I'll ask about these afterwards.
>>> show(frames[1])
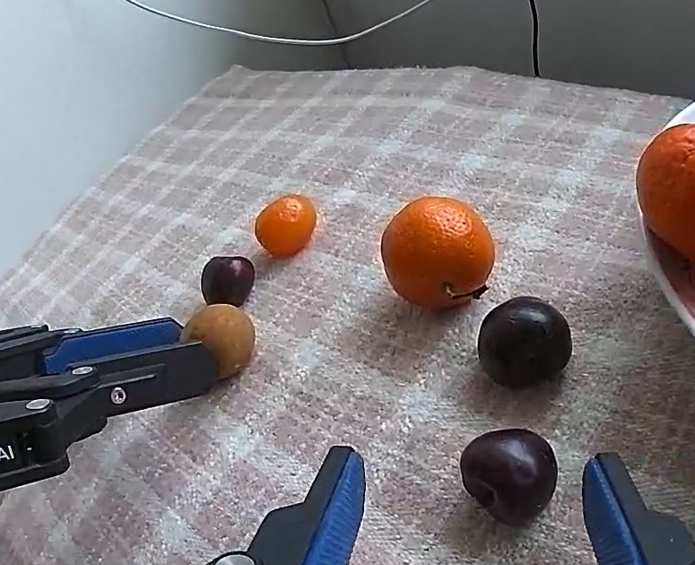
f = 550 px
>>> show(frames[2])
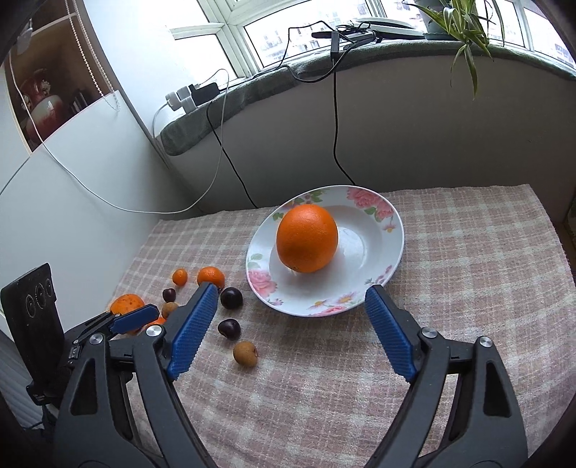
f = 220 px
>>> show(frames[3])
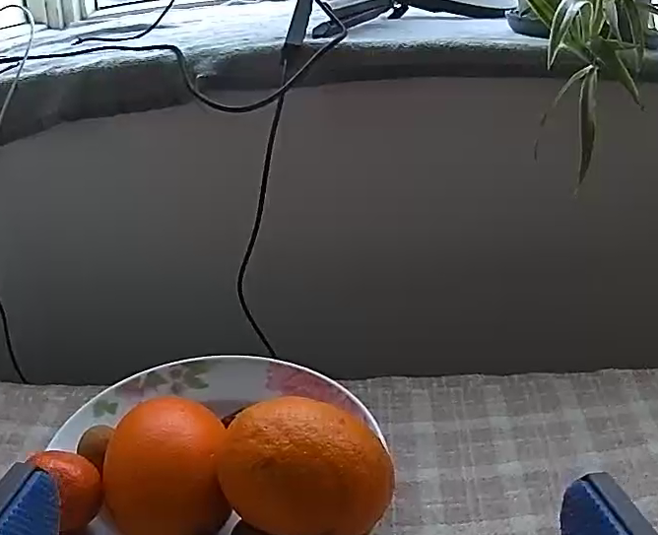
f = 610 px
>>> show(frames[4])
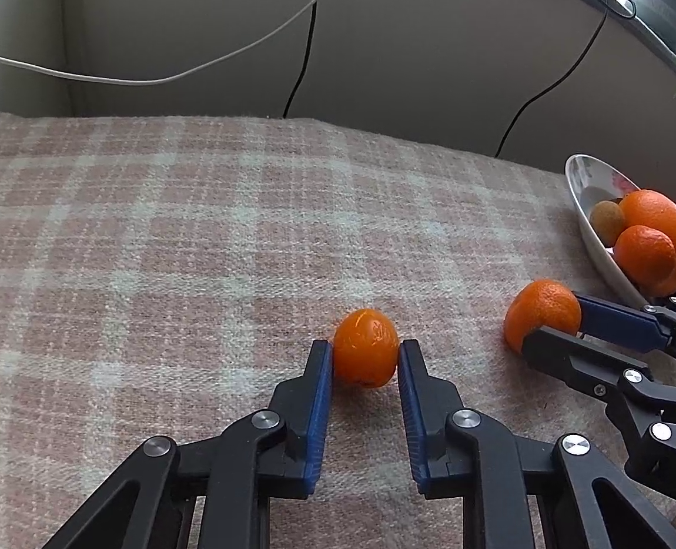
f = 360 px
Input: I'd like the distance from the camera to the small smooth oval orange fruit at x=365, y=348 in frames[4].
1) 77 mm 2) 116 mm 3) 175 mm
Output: 2
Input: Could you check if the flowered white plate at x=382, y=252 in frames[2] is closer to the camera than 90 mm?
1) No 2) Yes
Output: 1
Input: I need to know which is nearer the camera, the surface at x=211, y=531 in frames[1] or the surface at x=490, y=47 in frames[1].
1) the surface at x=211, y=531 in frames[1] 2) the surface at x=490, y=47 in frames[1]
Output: 1
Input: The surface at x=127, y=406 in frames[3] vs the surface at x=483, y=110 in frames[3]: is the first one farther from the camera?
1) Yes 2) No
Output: 2
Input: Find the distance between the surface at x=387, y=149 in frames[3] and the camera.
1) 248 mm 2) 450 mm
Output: 2
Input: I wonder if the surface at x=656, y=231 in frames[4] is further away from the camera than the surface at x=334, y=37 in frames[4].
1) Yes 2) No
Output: 2
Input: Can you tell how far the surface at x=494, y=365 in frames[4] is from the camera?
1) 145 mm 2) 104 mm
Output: 1
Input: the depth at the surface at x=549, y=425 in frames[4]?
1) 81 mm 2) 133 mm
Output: 2
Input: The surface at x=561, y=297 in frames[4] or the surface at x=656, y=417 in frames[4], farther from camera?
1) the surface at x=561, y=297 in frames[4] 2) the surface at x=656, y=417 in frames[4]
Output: 1
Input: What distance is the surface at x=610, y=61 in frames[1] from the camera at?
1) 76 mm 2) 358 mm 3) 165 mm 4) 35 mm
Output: 2
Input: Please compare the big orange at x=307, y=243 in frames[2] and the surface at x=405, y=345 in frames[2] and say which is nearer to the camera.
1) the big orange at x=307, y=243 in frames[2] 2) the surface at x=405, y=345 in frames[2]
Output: 2
